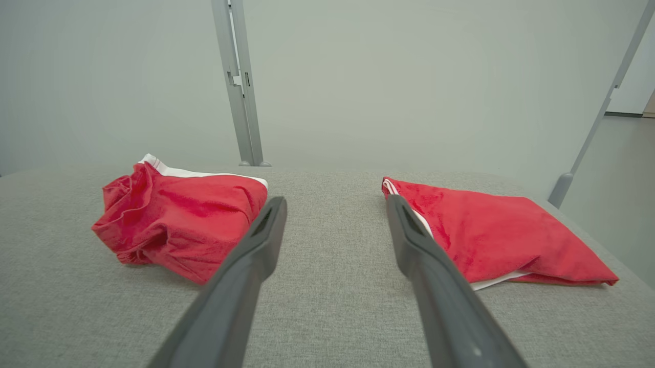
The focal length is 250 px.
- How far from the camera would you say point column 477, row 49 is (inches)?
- 23.6 inches
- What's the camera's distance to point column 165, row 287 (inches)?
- 9.3 inches
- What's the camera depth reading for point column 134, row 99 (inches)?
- 28.7 inches
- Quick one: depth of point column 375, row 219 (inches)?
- 12.8 inches
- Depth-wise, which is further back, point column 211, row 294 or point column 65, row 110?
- point column 65, row 110
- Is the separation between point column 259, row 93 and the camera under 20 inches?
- nope
